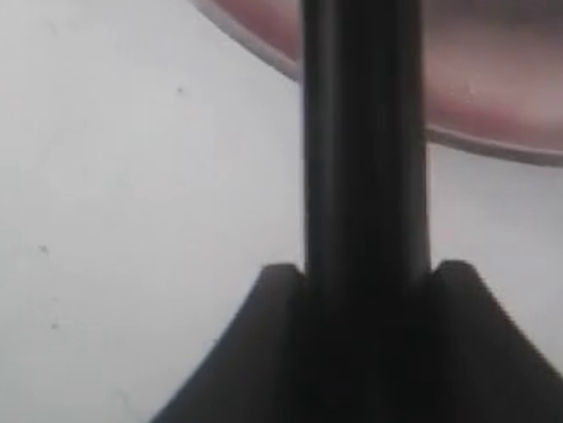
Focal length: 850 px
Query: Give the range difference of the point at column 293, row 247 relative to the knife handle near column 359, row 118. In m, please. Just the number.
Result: 0.095
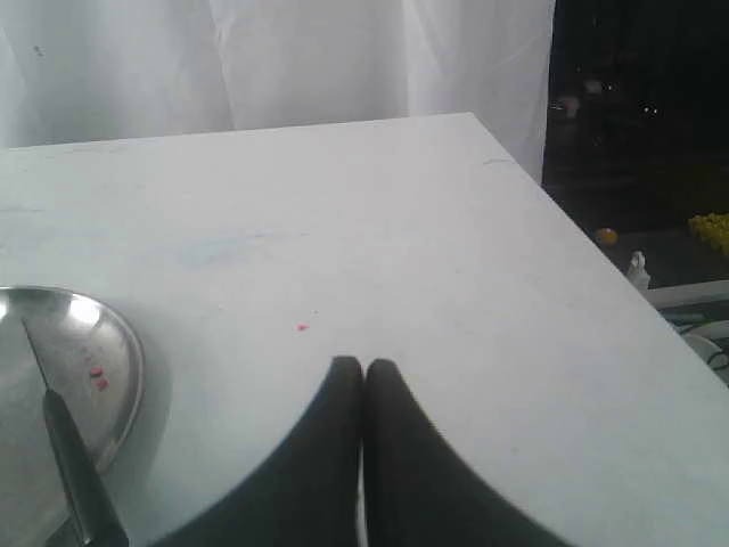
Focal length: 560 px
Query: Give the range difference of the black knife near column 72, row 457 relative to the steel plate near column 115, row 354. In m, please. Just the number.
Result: -0.084
